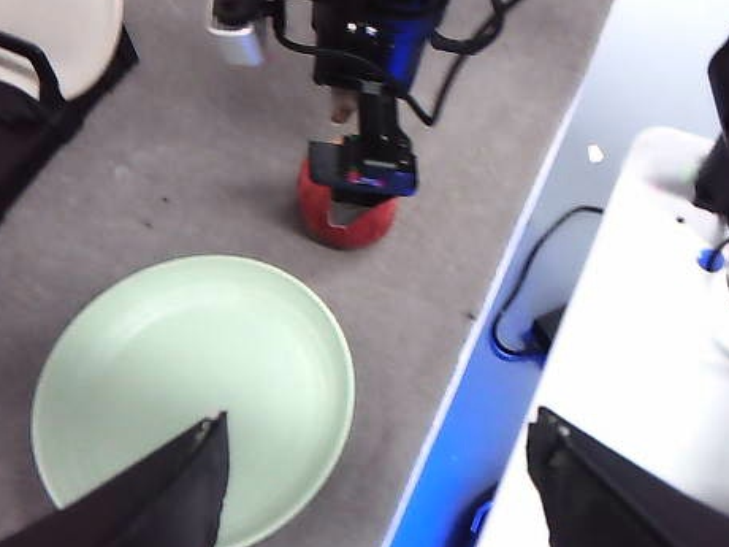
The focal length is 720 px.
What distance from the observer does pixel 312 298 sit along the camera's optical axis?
48.4cm

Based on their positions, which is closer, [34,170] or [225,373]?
[225,373]

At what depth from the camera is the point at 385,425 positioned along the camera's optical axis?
46.6 centimetres

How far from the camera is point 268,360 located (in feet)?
1.591

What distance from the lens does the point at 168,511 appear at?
0.335 ft

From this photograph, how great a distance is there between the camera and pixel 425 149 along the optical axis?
0.566m

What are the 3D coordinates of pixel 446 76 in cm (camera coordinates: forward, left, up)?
(59.8, -6.8, 16.3)

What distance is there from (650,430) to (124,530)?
429 mm

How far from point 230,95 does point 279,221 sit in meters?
0.129

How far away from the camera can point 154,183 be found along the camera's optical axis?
560 mm

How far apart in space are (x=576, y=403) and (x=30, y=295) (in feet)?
1.265

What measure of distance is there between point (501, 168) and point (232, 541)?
0.328 metres

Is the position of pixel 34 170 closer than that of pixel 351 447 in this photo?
No

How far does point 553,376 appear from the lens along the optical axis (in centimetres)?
47.4

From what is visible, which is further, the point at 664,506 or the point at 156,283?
the point at 156,283

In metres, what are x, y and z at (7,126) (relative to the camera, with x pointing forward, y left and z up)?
(0.576, 0.279, 0.115)

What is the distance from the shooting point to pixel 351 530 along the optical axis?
1.429ft

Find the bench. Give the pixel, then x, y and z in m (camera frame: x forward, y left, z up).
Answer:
[179, 176], at (0.562, 0.143, 0.075)
